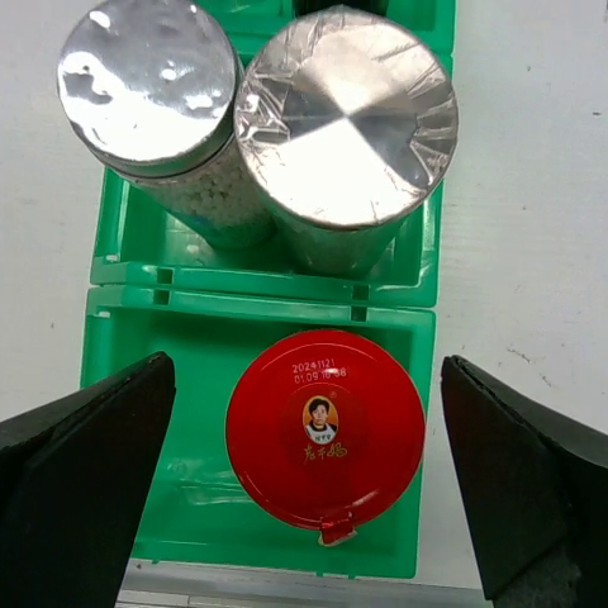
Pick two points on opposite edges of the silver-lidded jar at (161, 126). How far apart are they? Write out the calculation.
True size ≈ 4.7 cm
Edge pixels: (84, 142), (230, 112)
Size in the image = √((230 - 84)² + (142 - 112)²) = 149 px
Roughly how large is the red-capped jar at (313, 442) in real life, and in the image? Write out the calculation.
True size ≈ 6.4 cm
Edge pixels: (255, 501), (395, 361)
Size in the image = √((395 - 255)² + (501 - 361)²) = 198 px
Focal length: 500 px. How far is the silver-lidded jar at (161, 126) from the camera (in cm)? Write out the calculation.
Depth = focal length × true size / size in the image = 500 × 4.7 / 149 = 15.8 cm
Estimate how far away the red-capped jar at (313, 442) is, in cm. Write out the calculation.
Depth = focal length × true size / size in the image = 500 × 6.4 / 198 = 16.2 cm
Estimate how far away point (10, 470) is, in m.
0.072
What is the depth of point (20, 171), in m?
0.303
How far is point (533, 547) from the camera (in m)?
0.084
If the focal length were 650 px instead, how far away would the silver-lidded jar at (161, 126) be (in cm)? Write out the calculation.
Depth = focal length × true size / size in the image = 650 × 4.7 / 149 = 20.5 cm
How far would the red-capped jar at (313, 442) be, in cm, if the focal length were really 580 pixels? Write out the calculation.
Depth = focal length × true size / size in the image = 580 × 6.4 / 198 = 18.7 cm
